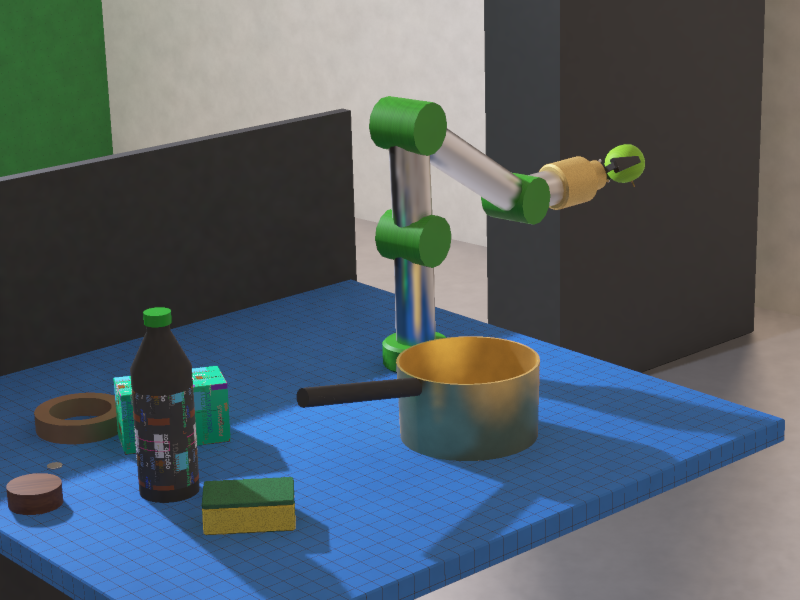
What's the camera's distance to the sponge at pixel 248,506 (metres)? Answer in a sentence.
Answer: It's 1.94 m away.
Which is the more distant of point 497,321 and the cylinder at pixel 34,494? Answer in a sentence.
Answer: The more distant is point 497,321.
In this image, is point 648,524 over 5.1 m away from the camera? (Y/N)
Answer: N
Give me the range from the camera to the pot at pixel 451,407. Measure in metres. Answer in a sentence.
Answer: I'd estimate 2.10 m.
